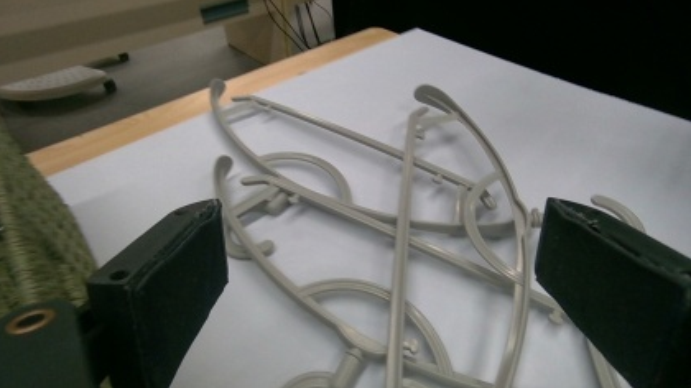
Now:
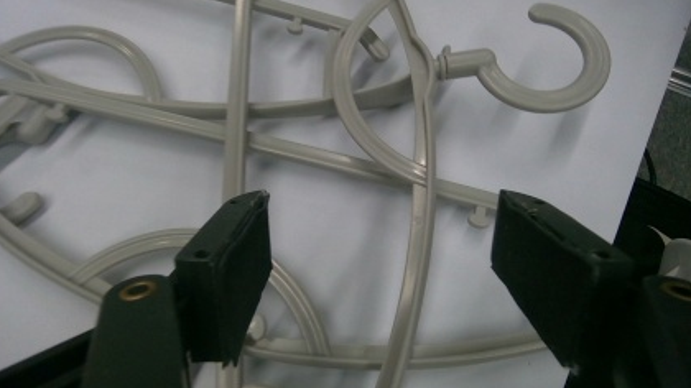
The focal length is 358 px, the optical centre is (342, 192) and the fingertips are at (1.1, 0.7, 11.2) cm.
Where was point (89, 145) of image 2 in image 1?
[301, 221]
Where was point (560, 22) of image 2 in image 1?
[612, 208]
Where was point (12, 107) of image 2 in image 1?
[269, 191]
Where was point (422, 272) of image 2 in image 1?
[521, 335]
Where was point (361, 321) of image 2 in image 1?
[472, 365]
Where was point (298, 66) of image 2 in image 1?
[433, 202]
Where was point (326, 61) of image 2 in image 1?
[457, 202]
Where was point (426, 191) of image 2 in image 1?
[523, 288]
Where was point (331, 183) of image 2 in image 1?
[454, 276]
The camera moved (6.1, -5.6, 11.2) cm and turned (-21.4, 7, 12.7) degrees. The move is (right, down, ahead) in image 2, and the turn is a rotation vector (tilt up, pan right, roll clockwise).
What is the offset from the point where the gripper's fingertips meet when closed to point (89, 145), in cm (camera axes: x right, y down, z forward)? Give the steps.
Same point in image 1: (301, 221)
Lens distortion: small
Corrected for the turn = (301, 221) rotated by (21.4, -7, -12.7) degrees = (246, 98)
Shift in x = 246 - 89 = 157 px
Pixels from centre = 246 - 342 = -96 px
Depth = (focal length * move right - pixels from centre * move ahead) / shift = (358 * 6.1 - (-96) * 11.2) / 157 = (2183.8 - (-1075.2)) / 157 = 3259 / 157 = 20.8 cm
Right of the camera ≈ -14.9 cm
Down from the camera ≈ -2.8 cm
Offset = (right, down, depth) - fingertips = (-14.9, -2.8, 20.8) - (1.1, 0.7, 11.2) = (-16.0, -3.5, 9.6) cm
If I closed now, would that point be between the fingertips? no
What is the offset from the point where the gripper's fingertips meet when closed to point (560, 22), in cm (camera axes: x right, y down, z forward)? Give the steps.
Same point in image 1: (612, 208)
Lens distortion: small, but the shift is too small to rely on once the turn is undone
Depth by eye ≈ 19.8 cm
Right of the camera ≈ 12.2 cm
Down from the camera ≈ -9.6 cm
Offset = (right, down, depth) - fingertips = (12.2, -9.6, 19.8) - (1.1, 0.7, 11.2) = (11.1, -10.3, 8.6) cm
If I closed now, would that point be between the fingertips? no
